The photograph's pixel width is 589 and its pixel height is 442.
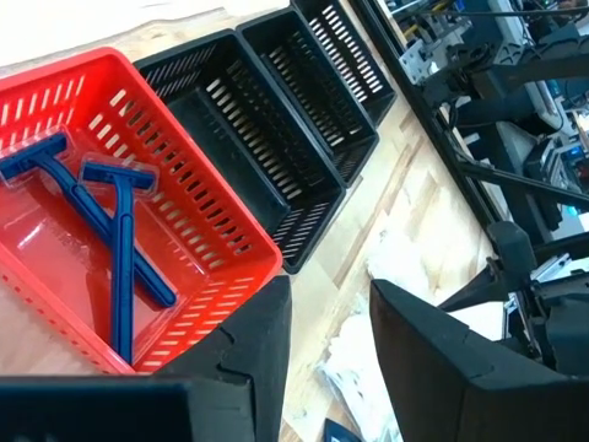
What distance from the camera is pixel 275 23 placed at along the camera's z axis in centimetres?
36.3

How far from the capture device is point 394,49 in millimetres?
670

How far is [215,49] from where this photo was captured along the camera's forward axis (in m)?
0.290

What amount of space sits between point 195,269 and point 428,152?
53.5cm

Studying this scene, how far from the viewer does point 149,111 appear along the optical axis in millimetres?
218

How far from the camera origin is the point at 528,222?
0.880 m

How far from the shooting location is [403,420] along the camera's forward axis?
82 mm

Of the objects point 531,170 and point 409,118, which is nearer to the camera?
point 409,118

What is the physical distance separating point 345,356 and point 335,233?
0.406 ft

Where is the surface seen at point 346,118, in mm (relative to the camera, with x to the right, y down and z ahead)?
(54, -106, 414)

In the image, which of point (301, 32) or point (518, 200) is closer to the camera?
point (301, 32)

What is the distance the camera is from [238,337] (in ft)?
0.232

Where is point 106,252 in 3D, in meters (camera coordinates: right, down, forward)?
(-0.106, 0.018, 0.223)

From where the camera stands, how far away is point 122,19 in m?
0.295

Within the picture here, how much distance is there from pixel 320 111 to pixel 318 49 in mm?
61

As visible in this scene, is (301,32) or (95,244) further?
(301,32)

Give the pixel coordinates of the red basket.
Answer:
(84,146)

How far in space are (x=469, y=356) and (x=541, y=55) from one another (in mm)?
615
